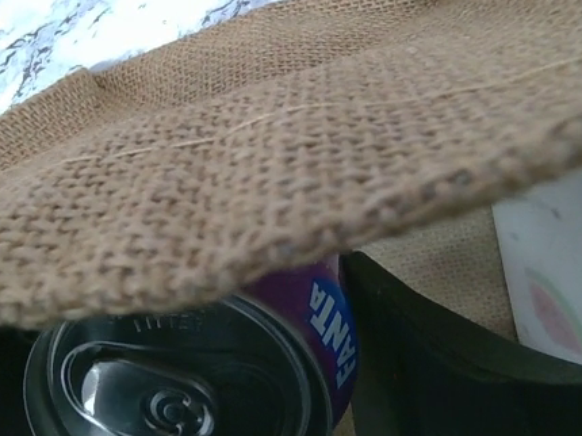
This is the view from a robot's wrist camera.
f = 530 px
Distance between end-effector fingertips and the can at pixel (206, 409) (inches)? 2.5 inches
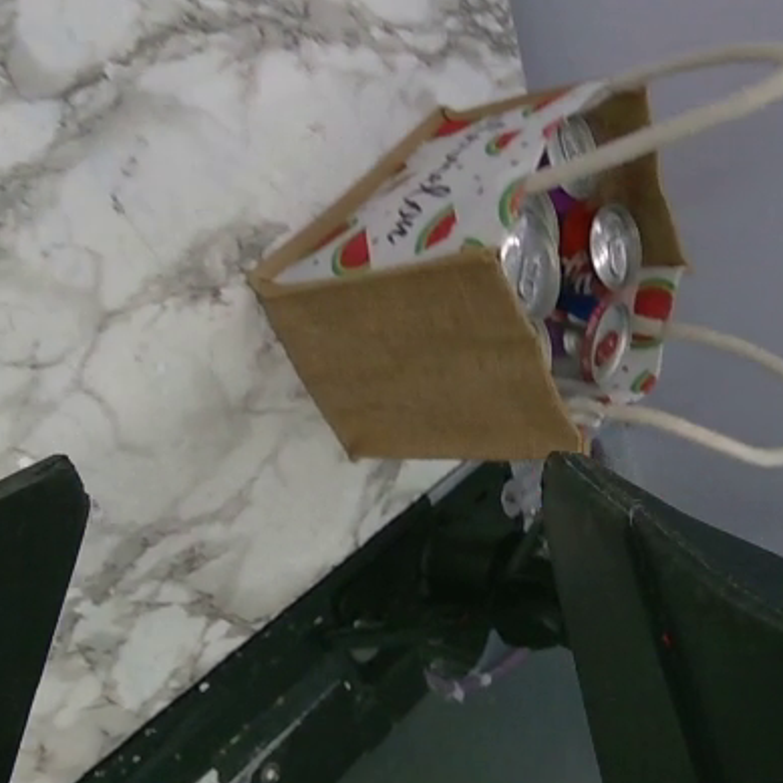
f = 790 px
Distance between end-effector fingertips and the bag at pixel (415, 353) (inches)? 10.5 inches
